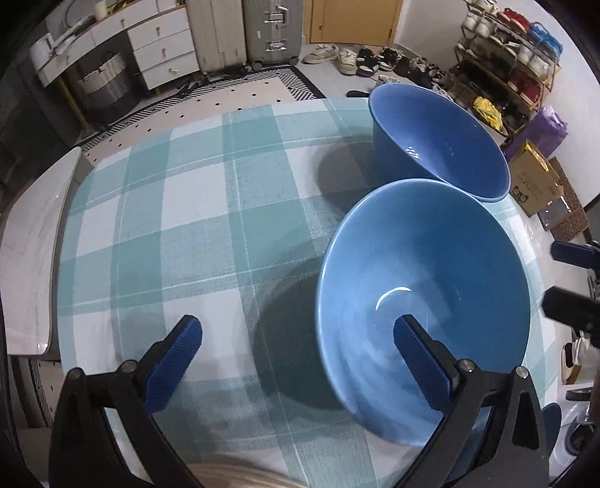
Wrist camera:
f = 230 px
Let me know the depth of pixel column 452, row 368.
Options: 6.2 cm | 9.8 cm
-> 6.2 cm
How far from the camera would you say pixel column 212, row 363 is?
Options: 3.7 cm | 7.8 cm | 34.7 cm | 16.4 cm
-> 16.4 cm
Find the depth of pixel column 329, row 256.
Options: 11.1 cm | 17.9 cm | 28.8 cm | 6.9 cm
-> 11.1 cm
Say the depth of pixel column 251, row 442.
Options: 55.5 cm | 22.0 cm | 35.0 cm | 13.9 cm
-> 13.9 cm
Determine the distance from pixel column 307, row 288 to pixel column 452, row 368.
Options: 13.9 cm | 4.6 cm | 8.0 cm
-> 13.9 cm
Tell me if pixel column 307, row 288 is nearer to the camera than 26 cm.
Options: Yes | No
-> Yes
